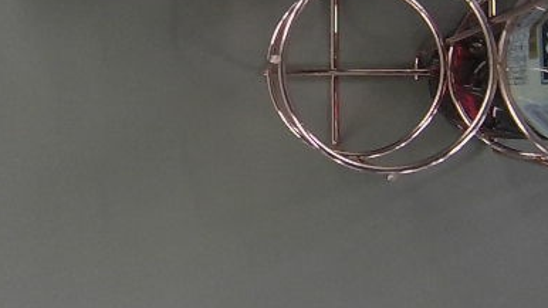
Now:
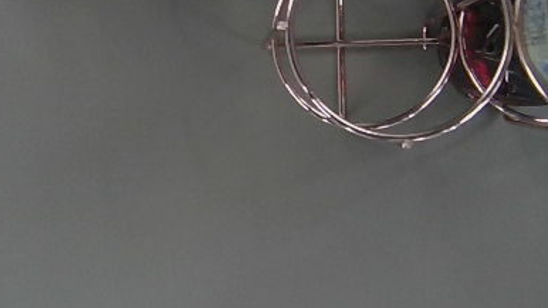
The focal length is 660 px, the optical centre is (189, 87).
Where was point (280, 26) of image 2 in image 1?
[273, 59]
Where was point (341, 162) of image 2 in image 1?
[332, 187]
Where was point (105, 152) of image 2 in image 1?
[104, 172]
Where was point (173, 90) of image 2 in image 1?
[171, 113]
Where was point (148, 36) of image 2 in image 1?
[148, 60]
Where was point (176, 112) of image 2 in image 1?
[173, 135]
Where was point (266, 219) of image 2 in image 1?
[258, 241]
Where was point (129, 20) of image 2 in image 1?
[130, 44]
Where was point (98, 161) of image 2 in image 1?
[96, 180]
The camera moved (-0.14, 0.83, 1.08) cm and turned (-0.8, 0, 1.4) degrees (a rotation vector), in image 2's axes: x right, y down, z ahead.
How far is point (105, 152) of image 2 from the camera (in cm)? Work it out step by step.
Same point in image 1: (104, 172)
Lens distortion: small
Without the rotation = (104, 172) rotated by (0.8, 0, -1.4) degrees = (106, 165)
Disparity in y = 165 − 152 = 13 px
Pixels from centre = 165 − 87 = 78 px
Depth = (focal length × move down − pixels from centre × move ahead) ÷ disparity = (660 × 0.83 − 78 × 1.08) ÷ 13 = (547.8 − 84.24) ÷ 13 = 463.56 ÷ 13 = 35.7 cm
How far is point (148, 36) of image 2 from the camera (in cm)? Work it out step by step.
Same point in image 1: (148, 60)
Lens distortion: small
Without the rotation = (148, 60) rotated by (0.8, 0, -1.4) degrees = (147, 52)
Disparity in y = 52 − 36 = 16 px
Pixels from centre = 52 − 87 = -35 px
Depth = (focal length × move down − pixels from centre × move ahead) ÷ disparity = (660 × 0.83 − (-35) × 1.08) ÷ 16 = (547.8 − (-37.8)) ÷ 16 = 585.6 ÷ 16 = 36.6 cm
